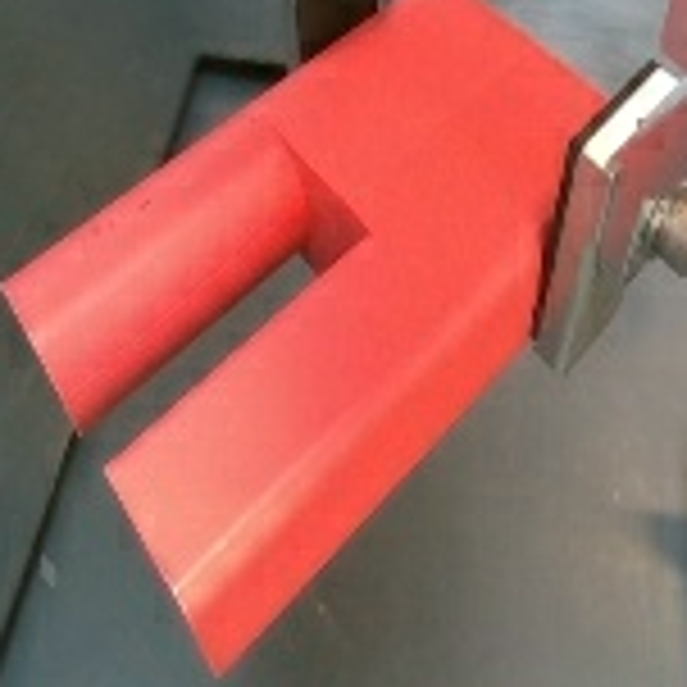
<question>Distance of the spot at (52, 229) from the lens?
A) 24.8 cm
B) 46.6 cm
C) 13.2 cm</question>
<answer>A) 24.8 cm</answer>
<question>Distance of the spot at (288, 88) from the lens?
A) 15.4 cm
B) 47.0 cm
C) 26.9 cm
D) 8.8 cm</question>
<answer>A) 15.4 cm</answer>
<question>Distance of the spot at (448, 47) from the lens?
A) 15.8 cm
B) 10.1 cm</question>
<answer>A) 15.8 cm</answer>
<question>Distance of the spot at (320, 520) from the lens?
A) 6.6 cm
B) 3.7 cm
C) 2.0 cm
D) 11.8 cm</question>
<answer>D) 11.8 cm</answer>
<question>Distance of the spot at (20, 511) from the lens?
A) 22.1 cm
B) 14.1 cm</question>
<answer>A) 22.1 cm</answer>
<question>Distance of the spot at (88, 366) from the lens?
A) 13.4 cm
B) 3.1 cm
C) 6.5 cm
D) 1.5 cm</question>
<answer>A) 13.4 cm</answer>
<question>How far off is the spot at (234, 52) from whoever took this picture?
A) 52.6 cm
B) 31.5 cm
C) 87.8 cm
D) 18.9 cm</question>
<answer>B) 31.5 cm</answer>
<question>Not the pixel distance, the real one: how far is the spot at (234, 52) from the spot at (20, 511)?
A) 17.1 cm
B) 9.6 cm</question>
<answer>A) 17.1 cm</answer>
